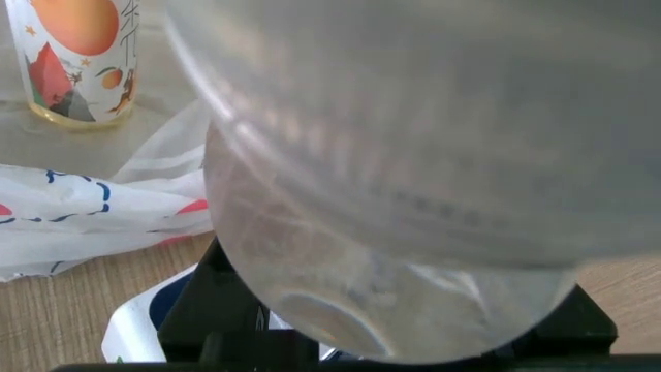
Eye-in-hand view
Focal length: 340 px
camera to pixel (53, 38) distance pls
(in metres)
0.201

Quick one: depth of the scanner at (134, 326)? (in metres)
0.161

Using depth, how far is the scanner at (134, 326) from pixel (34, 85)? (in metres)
0.178

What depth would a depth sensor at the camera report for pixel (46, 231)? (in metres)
0.169

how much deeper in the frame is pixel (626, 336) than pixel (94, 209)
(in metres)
0.130

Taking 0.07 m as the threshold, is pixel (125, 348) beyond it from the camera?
yes

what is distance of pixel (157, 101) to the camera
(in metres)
0.273

